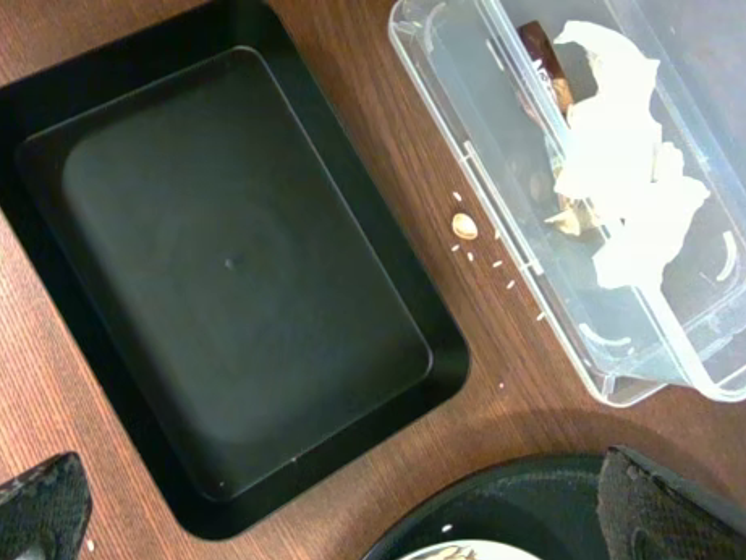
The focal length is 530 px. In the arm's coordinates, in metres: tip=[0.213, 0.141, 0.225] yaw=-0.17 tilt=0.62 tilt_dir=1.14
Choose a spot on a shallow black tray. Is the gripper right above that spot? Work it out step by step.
Shallow black tray: at (233, 277)
Going straight down, the gripper lands at: (275, 396)
Offset right in the image ≈ -0.029 m
Offset up in the image ≈ 0.073 m
Image right, in the arm's axes = (cos(yaw), sin(yaw)) = (cos(-0.17), sin(-0.17)) = (0.986, -0.169)
Image up, in the arm's axes = (-sin(yaw), cos(yaw)) = (0.169, 0.986)
Move = offset right · image right + offset up · image up = -0.029 · (0.986, -0.169) + 0.073 · (0.169, 0.986) = (-0.016, 0.077) m
Target = tip + move = (0.213, 0.141) + (-0.016, 0.077) = (0.197, 0.218) m
Length of the move = √((-0.016)² + 0.077²) = 0.079 m
Lined up (within 0.02 m)? 0.079 ≥ 0.02, so no
